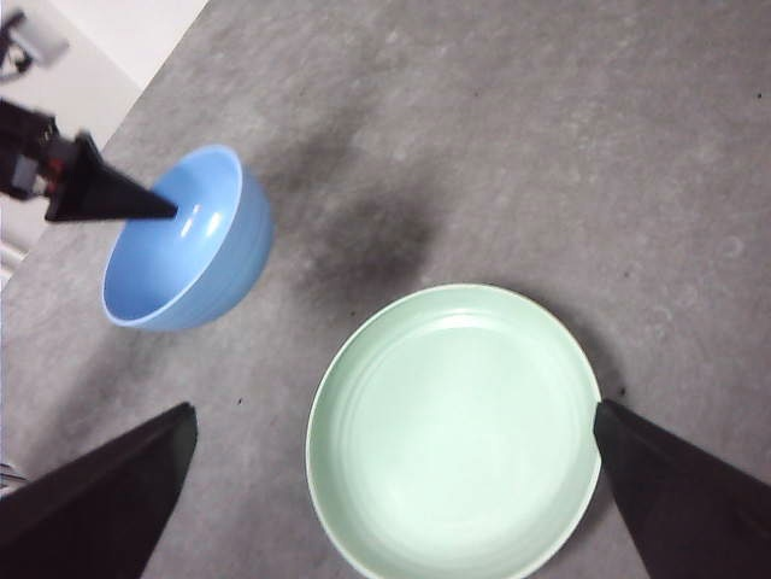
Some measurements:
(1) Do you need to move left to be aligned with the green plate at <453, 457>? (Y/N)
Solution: N.
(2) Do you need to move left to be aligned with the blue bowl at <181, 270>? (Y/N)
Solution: Y.
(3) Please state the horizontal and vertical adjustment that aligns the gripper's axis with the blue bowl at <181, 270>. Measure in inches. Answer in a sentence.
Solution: The in-plane displacement from the gripper axis to the blue bowl at <181, 270> amounts to 6.4 in to the left and 2.5 in down.
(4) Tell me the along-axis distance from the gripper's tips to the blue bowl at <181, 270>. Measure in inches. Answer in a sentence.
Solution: In the gripper's forward direction, the gap from the tips to the blue bowl at <181, 270> measures 11.2 in.
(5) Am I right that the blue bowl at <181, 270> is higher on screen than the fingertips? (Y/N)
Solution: Y.
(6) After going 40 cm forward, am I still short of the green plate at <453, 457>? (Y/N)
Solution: N.
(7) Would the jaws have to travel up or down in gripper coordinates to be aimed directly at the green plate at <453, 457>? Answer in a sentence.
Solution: To aim directly at the green plate at <453, 457>, the end effector must shift, in its own frame, down.
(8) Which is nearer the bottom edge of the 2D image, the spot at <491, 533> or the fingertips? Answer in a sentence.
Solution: The spot at <491, 533> is closer to the bottom edge than the fingertips.
